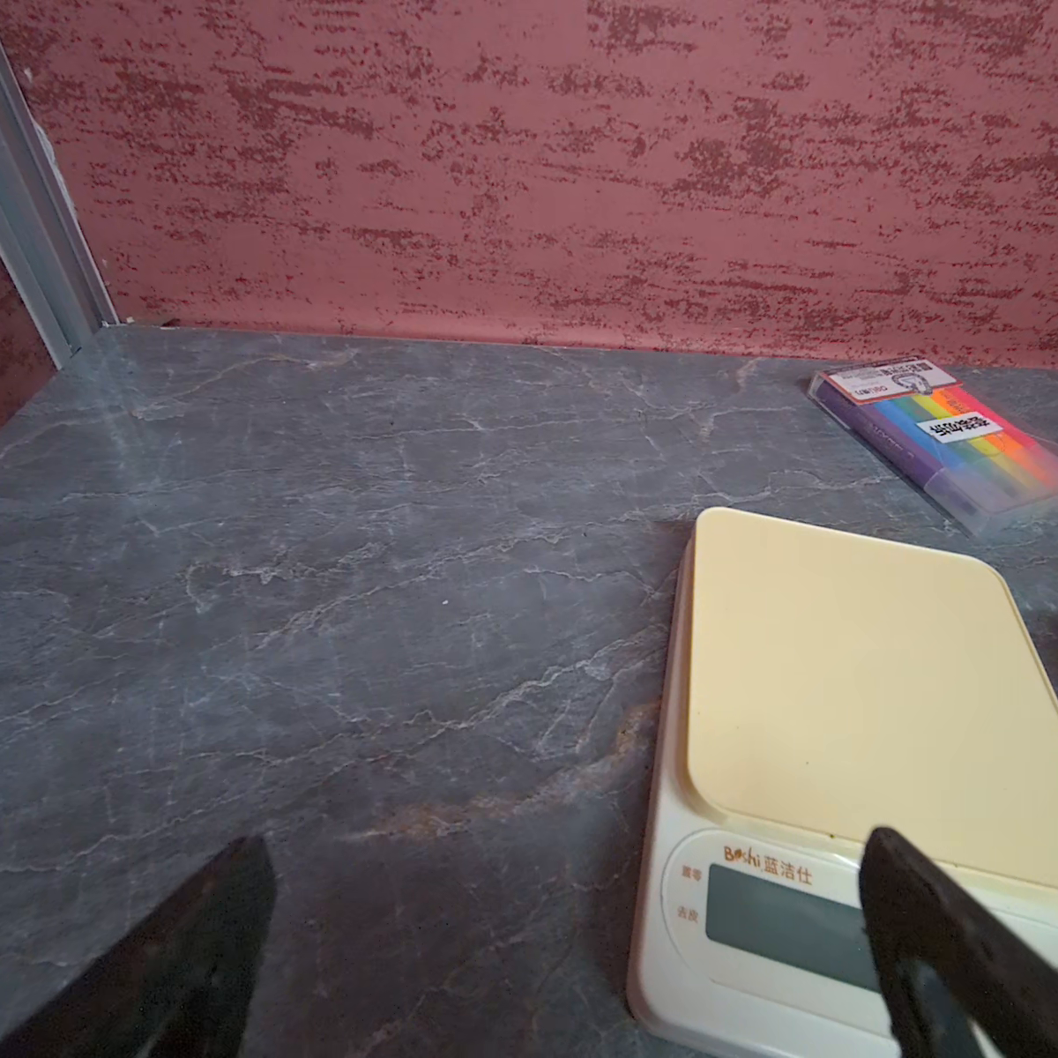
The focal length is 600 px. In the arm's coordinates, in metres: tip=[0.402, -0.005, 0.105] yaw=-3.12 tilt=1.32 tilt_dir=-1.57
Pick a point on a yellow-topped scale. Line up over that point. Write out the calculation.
Yellow-topped scale: pixel (869, 676)
Going straight down, the gripper lands at: (533, 1016)
Gap right in the image ≈ 0.110 m
Gap up in the image ≈ 0.082 m
Image right, in the arm's axes = (cos(yaw), sin(yaw)) = (cos(-3.12), sin(-3.12)) = (-1.000, -0.022)
Image up, in the arm's axes = (-sin(yaw), cos(yaw)) = (0.022, -1.000)
Move = gap right · image right + gap up · image up = 0.110 · (-1.000, -0.022) + 0.082 · (0.022, -1.000) = (-0.108, -0.084) m
Goal = tip + move = (0.402, -0.005) + (-0.108, -0.084) = (0.294, -0.089) m
Length of the move = √((-0.108)² + (-0.084)²) = 0.137 m
Lined up before moving (within 0.02 m)? 0.137 ≥ 0.02, so no
